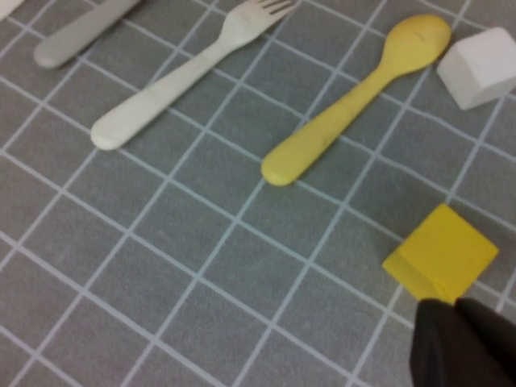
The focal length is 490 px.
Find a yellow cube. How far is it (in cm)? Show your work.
Location: (441, 254)
Edge pixels: (410, 292), (471, 225)
Size in the image = sqrt((471 - 410)^2 + (292 - 225)^2) = 91 px
Actual size ≈ 4.7 cm
Distance = focal length * actual size / size in the image = 490 * 4.7 / 91 = 25.3 cm
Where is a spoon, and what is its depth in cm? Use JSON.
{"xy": [355, 101], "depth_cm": 29.7}
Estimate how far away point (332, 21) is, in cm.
32.4
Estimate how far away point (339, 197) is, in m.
0.282
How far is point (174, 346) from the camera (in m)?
0.256
